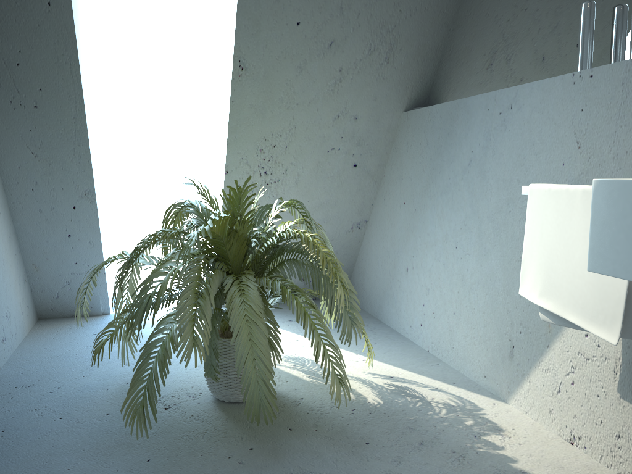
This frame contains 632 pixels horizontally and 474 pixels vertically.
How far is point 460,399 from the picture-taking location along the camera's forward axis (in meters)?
2.20

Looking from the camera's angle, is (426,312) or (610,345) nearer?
(610,345)

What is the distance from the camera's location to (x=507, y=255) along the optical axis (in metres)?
2.13

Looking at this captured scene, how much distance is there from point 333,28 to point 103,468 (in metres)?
2.02

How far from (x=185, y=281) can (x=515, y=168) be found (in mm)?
1277

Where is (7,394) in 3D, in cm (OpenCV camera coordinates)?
(-127, 65, 226)

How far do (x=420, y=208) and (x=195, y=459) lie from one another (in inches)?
64.7

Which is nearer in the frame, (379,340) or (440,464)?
(440,464)

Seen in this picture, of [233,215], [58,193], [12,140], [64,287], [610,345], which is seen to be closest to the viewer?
[610,345]

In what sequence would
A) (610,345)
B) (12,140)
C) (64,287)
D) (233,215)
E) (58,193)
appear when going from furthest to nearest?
1. (64,287)
2. (58,193)
3. (12,140)
4. (233,215)
5. (610,345)

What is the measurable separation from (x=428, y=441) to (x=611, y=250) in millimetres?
1003

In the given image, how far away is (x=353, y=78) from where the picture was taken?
274 cm

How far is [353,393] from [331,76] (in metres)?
1.51

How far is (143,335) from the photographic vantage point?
3.06 metres

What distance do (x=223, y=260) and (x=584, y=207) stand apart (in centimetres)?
126

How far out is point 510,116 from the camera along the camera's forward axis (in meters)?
2.08

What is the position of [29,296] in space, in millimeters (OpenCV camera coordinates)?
(-1669, 347, 3193)

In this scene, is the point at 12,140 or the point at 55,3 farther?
the point at 12,140

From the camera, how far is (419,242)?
9.29 feet

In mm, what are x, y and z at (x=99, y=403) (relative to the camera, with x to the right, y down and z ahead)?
(-854, 659, 2160)

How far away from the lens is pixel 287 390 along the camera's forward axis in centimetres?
229

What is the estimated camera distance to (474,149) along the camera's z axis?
7.62 ft

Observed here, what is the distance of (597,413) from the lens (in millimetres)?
1719
